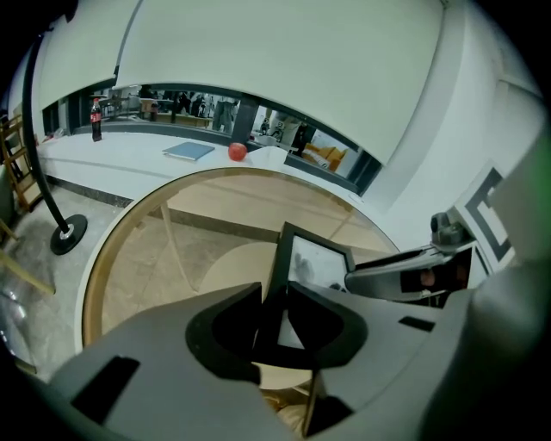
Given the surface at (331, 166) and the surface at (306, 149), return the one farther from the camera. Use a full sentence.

Checking the surface at (331, 166) against the surface at (306, 149), the farther from the camera turns out to be the surface at (306, 149).

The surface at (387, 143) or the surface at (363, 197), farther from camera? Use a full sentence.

Measured from the camera, the farther of the surface at (387, 143) and the surface at (363, 197) is the surface at (363, 197).

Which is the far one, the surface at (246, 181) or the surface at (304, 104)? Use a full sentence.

Of the surface at (246, 181) and the surface at (304, 104), the one farther from the camera is the surface at (304, 104).

